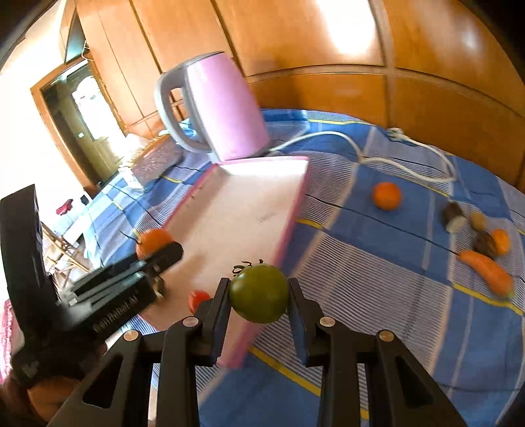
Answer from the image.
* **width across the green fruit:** 3.1cm.
